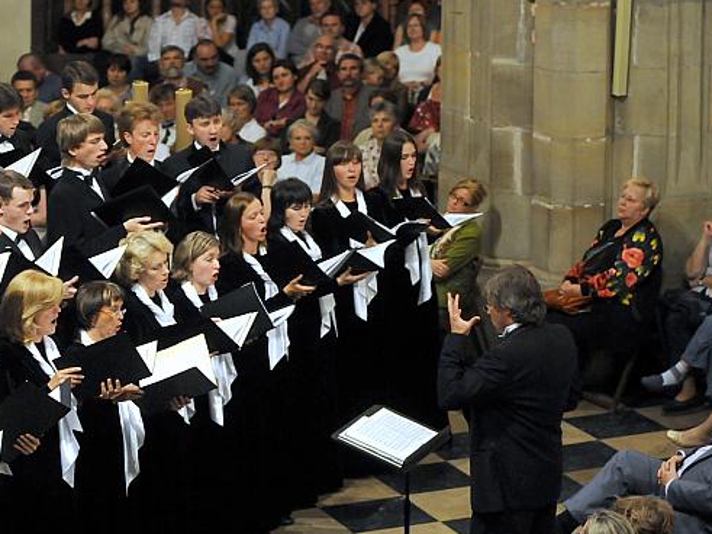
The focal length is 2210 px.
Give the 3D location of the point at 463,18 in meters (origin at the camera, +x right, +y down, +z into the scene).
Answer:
(0.59, -1.36, 12.11)

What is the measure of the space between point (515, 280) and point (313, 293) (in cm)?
218

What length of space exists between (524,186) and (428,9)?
5353 millimetres

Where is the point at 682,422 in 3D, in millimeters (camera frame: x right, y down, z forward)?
(1640, 784, 11153)

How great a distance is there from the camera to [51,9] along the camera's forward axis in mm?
17716

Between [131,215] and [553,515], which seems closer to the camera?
[553,515]

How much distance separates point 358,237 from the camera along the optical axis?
33.8 feet

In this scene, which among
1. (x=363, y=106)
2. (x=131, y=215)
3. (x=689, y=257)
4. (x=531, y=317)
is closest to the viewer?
(x=531, y=317)

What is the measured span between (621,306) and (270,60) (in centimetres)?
450

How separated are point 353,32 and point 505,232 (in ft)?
16.0

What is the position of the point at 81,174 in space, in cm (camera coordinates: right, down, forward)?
(-127, -43, 1027)

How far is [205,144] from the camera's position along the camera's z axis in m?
11.2

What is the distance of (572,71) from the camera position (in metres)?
11.5

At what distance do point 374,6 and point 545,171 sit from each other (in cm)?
503

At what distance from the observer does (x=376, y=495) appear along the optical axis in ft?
33.4

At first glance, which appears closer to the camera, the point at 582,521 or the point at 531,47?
the point at 582,521

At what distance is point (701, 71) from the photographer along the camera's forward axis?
11.5 metres

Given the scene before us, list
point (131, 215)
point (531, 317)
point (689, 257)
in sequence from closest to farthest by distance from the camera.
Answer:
point (531, 317)
point (131, 215)
point (689, 257)

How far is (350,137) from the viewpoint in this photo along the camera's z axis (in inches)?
536

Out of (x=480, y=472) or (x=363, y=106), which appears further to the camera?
(x=363, y=106)

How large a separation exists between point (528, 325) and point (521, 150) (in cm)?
402

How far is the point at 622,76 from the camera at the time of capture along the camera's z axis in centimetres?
1142

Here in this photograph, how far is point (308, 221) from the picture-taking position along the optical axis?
10.3 m
